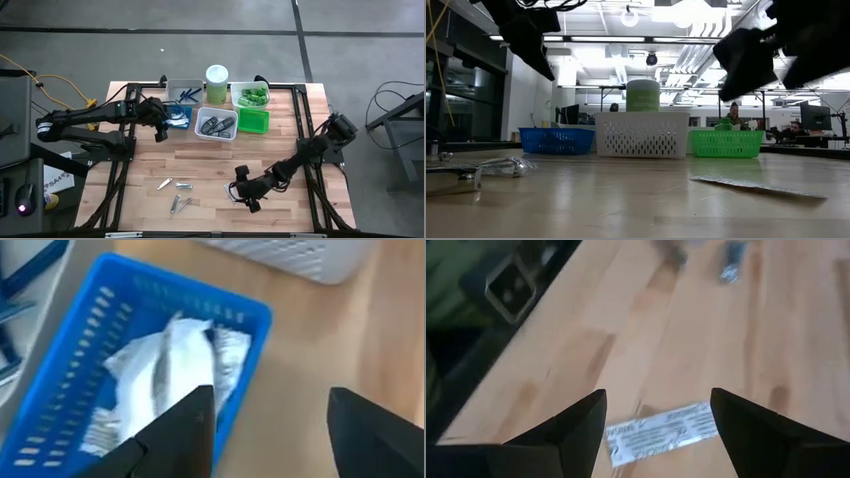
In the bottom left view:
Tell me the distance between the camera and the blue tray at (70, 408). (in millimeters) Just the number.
258
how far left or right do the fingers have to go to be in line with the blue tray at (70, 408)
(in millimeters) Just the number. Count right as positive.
-116
